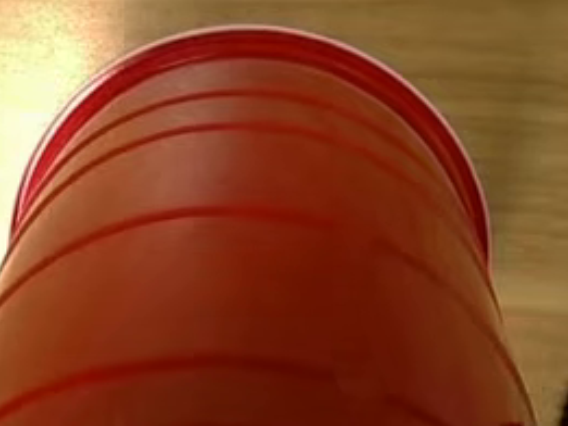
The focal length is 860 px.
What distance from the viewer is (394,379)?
72 millimetres

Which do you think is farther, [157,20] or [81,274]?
[157,20]

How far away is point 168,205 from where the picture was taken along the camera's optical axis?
0.291 ft

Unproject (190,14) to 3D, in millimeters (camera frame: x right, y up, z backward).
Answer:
(-18, 37, -155)

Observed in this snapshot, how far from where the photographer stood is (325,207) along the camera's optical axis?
0.090m

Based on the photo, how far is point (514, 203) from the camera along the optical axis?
0.170 metres

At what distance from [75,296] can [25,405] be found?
0.57 inches

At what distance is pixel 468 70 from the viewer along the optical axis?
0.161 meters

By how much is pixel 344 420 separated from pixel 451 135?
105 mm

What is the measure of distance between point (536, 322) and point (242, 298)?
0.119 metres

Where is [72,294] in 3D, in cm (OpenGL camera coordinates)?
(-2.0, -0.8, -8.0)

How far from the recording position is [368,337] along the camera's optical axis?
74 mm

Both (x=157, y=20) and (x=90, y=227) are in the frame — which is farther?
(x=157, y=20)

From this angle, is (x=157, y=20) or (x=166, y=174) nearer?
(x=166, y=174)

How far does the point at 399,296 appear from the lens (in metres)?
0.082

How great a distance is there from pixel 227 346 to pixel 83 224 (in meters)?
0.030

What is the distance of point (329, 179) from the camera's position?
0.315 feet

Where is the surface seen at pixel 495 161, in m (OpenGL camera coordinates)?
(0.040, 0.010, -0.167)

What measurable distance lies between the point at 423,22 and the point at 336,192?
0.243ft

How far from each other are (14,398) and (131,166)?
0.038 metres

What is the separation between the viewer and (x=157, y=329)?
2.74 inches
